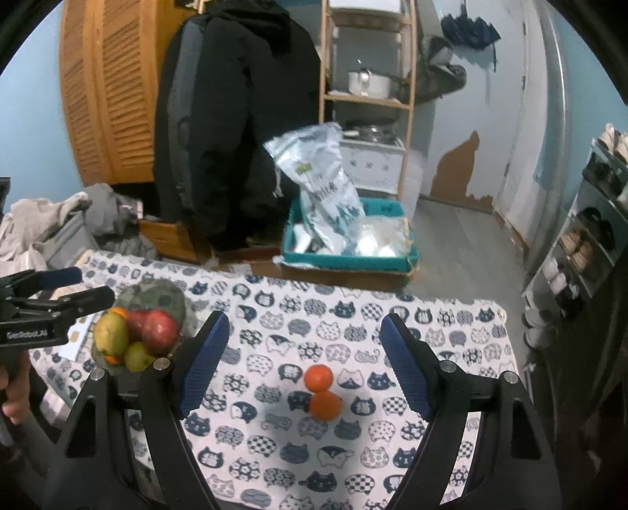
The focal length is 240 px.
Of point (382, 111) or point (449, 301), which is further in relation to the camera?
point (382, 111)

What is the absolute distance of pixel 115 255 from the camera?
544 millimetres

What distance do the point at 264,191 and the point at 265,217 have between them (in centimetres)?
9.1

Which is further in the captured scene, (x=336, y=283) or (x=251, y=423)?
(x=336, y=283)

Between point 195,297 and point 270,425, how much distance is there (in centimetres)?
29.7

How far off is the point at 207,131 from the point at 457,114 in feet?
4.834

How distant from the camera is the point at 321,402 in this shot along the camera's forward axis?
291mm

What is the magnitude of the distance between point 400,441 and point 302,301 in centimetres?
30.6

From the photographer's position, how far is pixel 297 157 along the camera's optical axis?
561mm

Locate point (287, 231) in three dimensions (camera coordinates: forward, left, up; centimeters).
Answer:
(65.2, 4.3, 6.0)

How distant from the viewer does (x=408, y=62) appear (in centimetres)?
68.0

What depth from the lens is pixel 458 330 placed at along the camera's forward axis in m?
0.386

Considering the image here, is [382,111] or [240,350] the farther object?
[382,111]

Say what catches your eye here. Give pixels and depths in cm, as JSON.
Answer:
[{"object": "grey-green patterned bowl", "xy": [161, 296], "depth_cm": 47.0}, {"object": "red apple", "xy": [159, 332], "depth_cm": 31.3}, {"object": "cat-print cloth", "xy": [353, 314], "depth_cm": 43.3}]

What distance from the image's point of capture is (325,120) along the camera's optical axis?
29.29 inches

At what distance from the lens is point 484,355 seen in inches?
13.04

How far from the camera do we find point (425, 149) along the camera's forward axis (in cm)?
94.2

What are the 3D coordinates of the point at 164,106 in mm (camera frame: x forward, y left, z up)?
(545, 420, 445)
